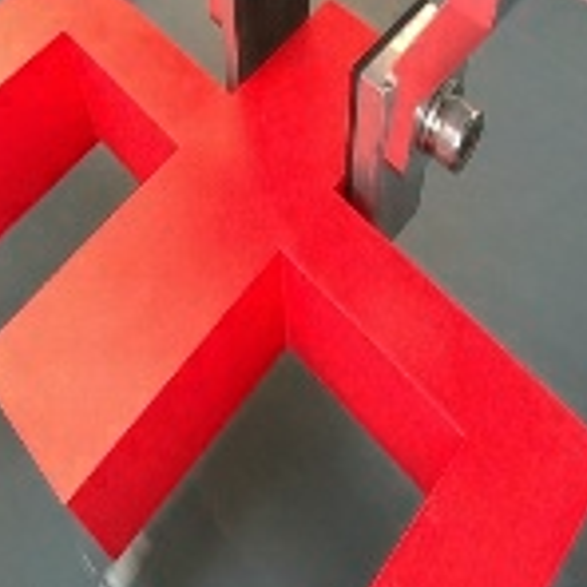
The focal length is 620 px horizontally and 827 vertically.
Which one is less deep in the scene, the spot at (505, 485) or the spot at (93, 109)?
The spot at (505, 485).
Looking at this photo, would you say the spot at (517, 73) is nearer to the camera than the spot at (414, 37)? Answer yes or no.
No.
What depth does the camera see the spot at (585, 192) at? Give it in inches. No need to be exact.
9 in.
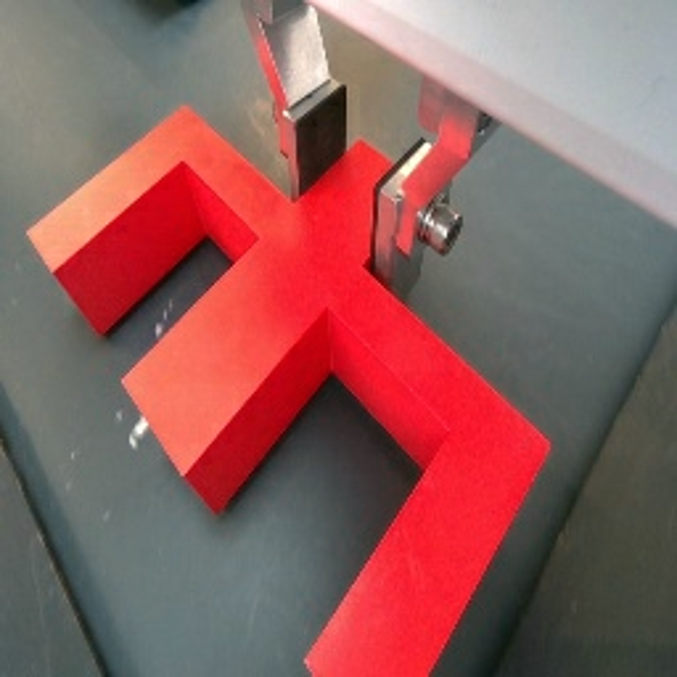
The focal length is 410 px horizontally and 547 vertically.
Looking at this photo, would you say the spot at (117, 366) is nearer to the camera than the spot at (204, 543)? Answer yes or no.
No.
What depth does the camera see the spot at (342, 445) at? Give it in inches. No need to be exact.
6 in.
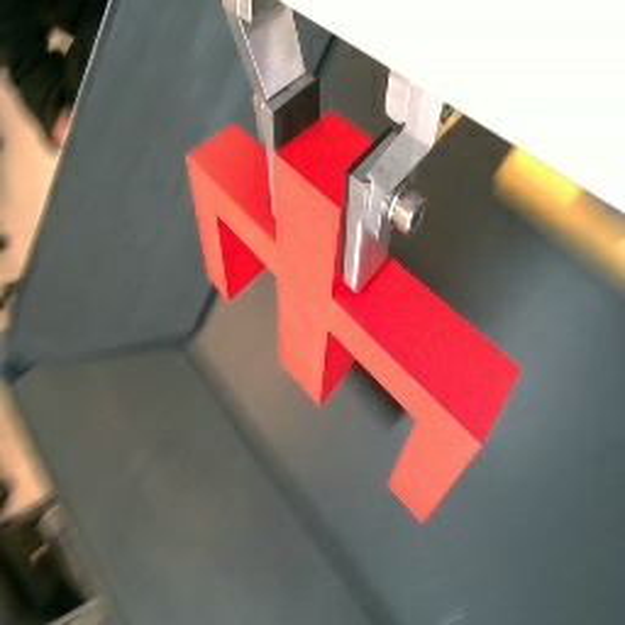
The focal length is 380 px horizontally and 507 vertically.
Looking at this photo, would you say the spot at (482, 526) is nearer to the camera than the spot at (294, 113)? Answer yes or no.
No.
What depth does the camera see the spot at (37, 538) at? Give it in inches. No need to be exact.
73 in.
